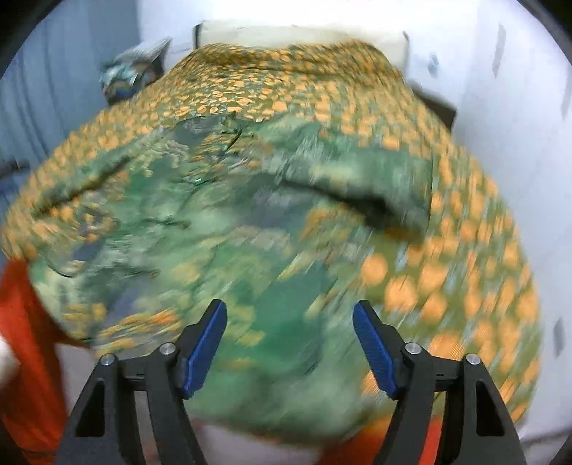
| point 264,373 / the cover at pixel 449,279 distance | 29.4cm |
| the cover at pixel 449,279 distance from viewpoint | 27.2cm |
| camera-to-point 426,365 distance | 5.8cm |
| point 333,292 z-depth | 23.5cm |
| point 177,95 depth value | 87.2cm |
